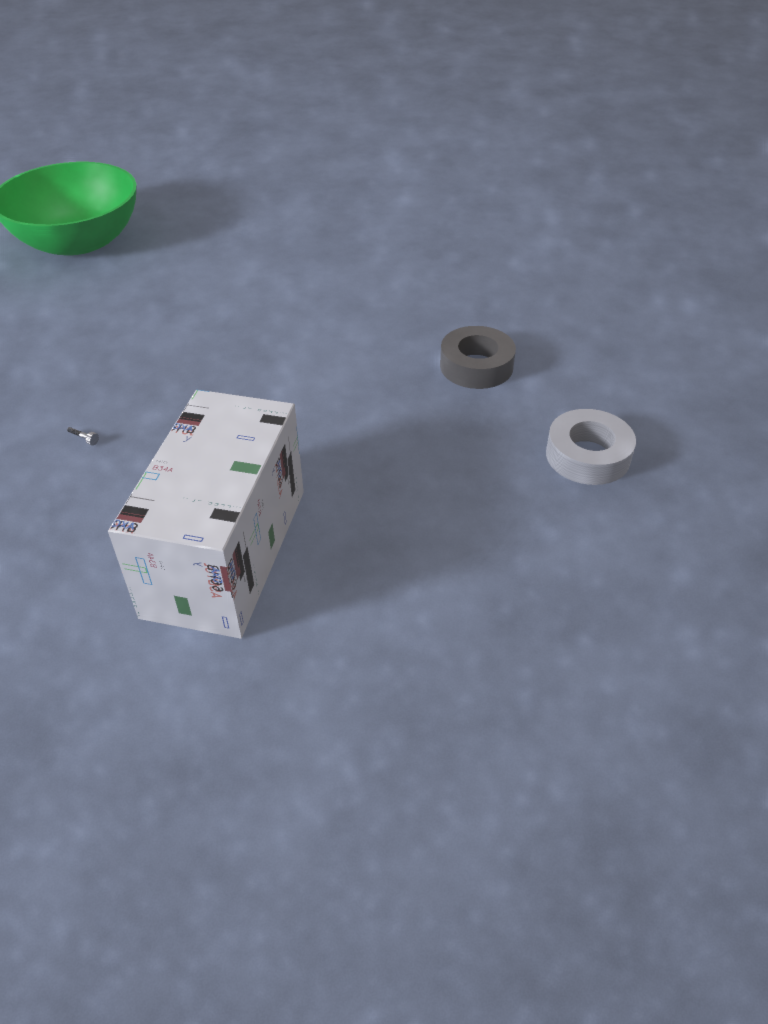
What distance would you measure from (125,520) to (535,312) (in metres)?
0.430

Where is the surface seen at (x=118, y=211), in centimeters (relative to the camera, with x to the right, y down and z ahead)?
(-24.3, -27.5, 77.6)

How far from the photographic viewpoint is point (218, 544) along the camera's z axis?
0.445 metres

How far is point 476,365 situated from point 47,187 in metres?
0.493

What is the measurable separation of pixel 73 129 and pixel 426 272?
1.740 ft

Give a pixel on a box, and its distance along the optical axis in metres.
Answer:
(211, 513), 0.461 metres

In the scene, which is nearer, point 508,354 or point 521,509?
point 521,509

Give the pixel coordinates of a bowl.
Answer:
(66,204)

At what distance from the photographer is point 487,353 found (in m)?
0.691

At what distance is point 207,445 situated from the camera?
500 mm

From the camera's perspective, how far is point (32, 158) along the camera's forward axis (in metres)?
0.963

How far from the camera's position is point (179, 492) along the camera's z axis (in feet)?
1.549

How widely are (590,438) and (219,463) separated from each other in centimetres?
27.8

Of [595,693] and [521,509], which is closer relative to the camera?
[595,693]

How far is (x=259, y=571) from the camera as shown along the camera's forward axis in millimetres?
511

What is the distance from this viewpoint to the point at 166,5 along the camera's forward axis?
4.481ft

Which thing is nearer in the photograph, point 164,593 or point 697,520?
point 164,593

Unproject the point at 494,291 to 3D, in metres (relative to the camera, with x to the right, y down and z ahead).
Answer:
(0.099, -0.198, 0.763)

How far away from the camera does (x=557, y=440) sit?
592 mm
